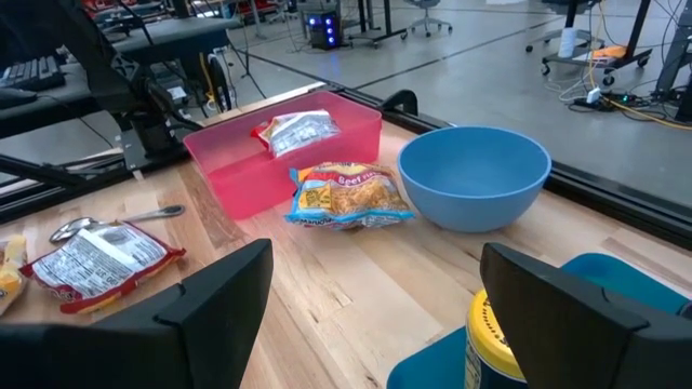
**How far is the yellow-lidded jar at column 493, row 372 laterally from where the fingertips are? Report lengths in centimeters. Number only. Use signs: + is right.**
+5.7

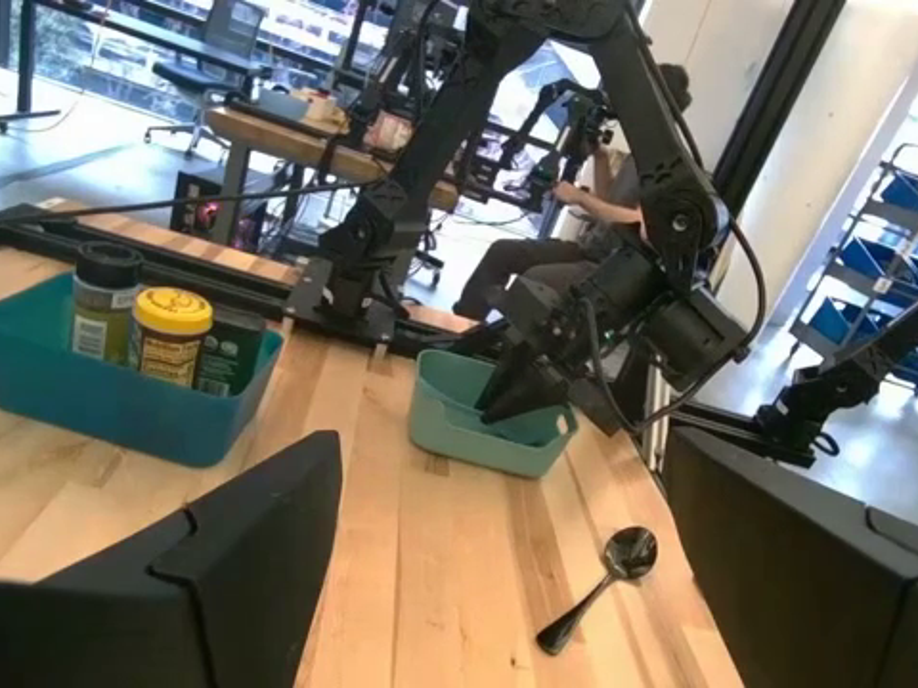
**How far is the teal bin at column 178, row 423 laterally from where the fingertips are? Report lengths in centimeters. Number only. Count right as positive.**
-20.3

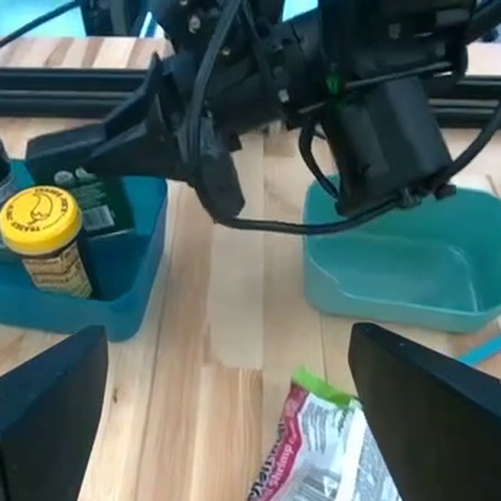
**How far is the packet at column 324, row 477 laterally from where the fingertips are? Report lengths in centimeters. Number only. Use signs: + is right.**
+6.1

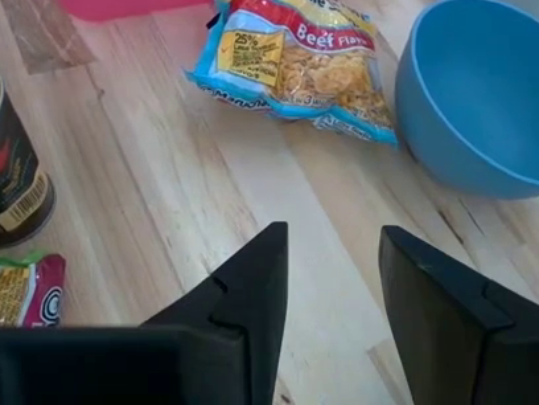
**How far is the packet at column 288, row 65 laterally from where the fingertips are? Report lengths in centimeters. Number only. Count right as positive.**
-1.6

